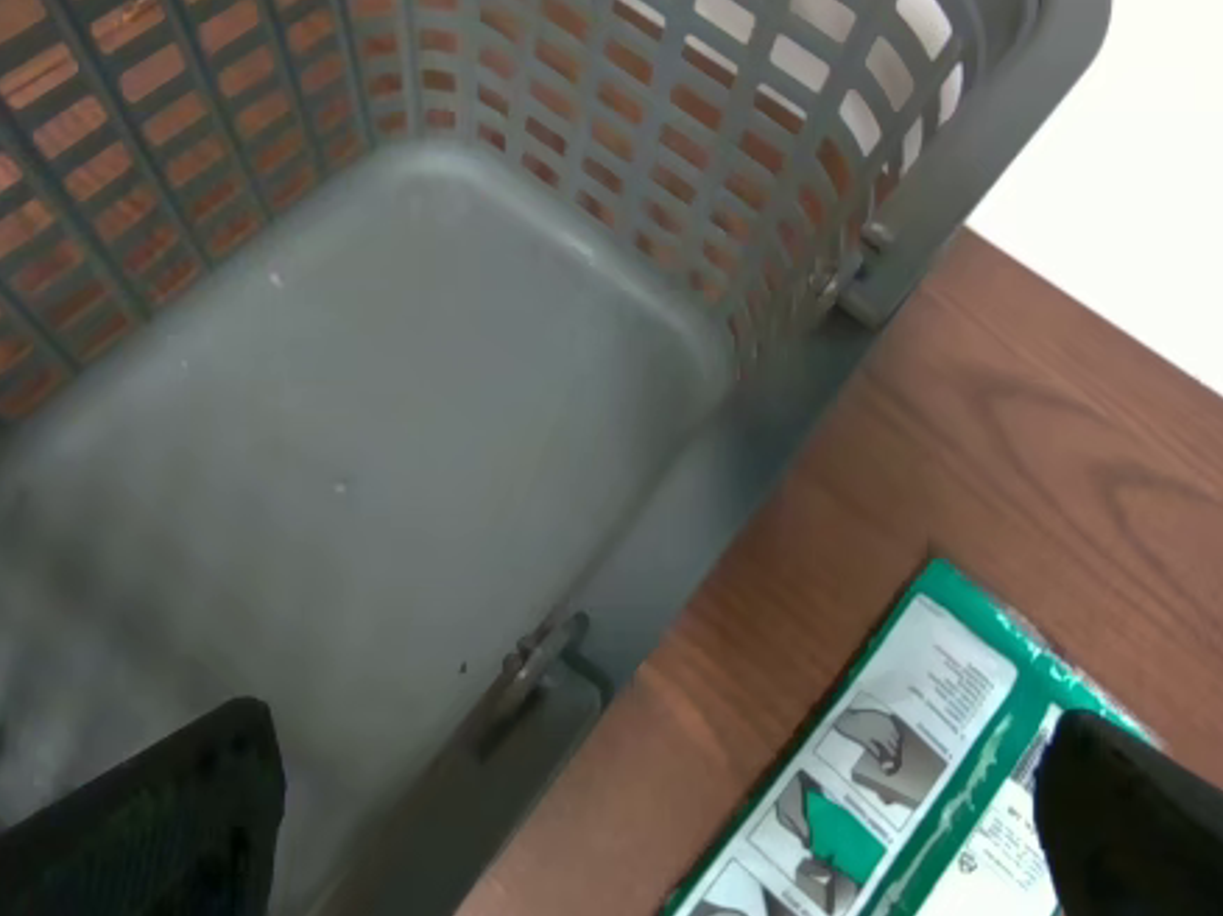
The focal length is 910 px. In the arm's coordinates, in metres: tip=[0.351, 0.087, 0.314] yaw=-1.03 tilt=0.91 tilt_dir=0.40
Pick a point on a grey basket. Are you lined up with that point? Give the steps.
Grey basket: pixel (598, 146)
Spot straight below the gripper: (521, 839)
Offset right in the image ≈ 0.009 m
Offset up in the image ≈ 0.307 m
Image right, in the arm's axes = (cos(yaw), sin(yaw)) = (cos(-1.03), sin(-1.03)) = (0.515, -0.857)
Image up, in the arm's axes = (-sin(yaw), cos(yaw)) = (0.857, 0.515)
Move = offset right · image right + offset up · image up = 0.009 · (0.515, -0.857) + 0.307 · (0.857, 0.515) = (0.268, 0.150) m
Target = tip + move = (0.351, 0.087) + (0.268, 0.150) = (0.619, 0.237) m
Length of the move = √(0.268² + 0.150²) = 0.307 m
Lined up (within 0.02 m)? 0.307 ≥ 0.02, so no
